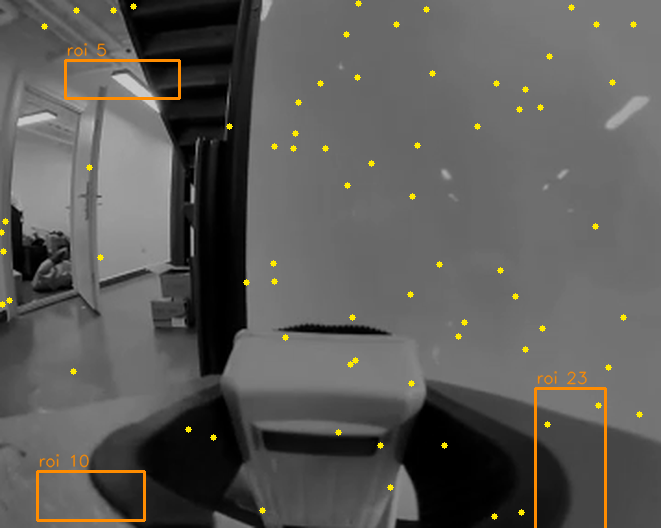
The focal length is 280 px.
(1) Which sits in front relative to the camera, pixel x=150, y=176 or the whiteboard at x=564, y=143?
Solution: whiteboard at x=564, y=143
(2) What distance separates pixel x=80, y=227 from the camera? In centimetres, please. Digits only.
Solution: 206.9
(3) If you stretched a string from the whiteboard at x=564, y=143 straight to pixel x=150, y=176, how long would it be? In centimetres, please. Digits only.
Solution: 434.0
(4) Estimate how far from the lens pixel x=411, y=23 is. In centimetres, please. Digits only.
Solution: 14.1
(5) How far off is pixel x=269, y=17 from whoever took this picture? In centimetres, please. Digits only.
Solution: 16.1
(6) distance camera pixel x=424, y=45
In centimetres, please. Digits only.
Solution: 14.2
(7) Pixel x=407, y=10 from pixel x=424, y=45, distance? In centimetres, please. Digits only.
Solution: 3.1
